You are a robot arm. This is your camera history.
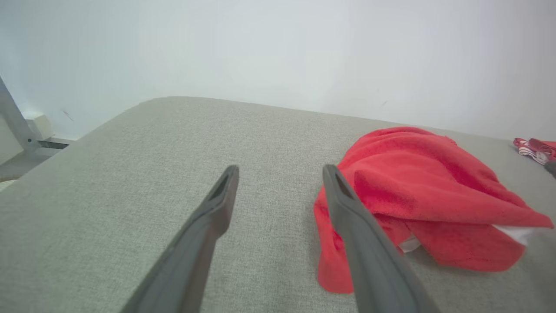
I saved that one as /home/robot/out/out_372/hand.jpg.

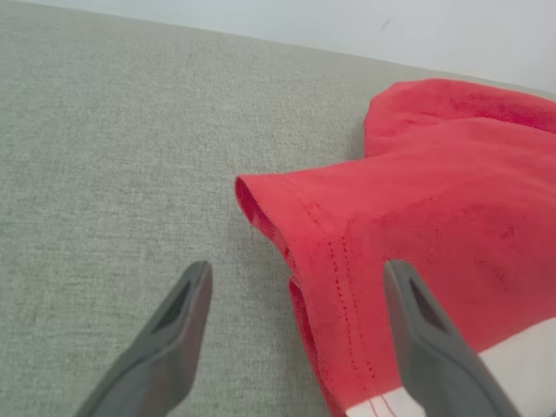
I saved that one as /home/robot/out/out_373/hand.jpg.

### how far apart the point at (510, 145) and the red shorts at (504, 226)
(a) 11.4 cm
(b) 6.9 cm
b

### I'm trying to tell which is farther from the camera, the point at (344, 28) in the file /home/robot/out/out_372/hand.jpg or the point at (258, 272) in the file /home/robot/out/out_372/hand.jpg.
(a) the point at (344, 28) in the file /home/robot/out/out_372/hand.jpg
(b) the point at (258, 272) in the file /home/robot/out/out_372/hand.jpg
a

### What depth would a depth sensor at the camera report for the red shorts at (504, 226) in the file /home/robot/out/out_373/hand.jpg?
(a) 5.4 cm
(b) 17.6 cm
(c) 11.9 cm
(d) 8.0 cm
b

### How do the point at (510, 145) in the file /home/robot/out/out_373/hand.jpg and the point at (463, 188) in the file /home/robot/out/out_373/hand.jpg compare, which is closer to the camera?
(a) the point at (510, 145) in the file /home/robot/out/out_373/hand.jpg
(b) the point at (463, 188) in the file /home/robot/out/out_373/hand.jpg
b

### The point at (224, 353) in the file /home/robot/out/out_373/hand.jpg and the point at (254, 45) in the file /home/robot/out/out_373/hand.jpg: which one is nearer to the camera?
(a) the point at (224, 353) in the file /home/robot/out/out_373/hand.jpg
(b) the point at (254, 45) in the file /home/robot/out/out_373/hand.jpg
a

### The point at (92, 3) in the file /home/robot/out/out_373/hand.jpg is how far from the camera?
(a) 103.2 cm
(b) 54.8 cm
b

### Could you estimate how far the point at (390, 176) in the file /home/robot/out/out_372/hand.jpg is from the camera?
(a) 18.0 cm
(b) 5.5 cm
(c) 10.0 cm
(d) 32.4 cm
a

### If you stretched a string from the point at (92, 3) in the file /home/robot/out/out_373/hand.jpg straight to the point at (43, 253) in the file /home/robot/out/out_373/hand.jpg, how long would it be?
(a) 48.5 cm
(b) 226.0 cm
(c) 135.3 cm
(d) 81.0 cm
a

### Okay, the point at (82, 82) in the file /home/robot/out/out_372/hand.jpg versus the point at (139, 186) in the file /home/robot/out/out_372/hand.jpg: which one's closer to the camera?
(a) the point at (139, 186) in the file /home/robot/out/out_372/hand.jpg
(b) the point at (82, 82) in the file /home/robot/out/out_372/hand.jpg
a

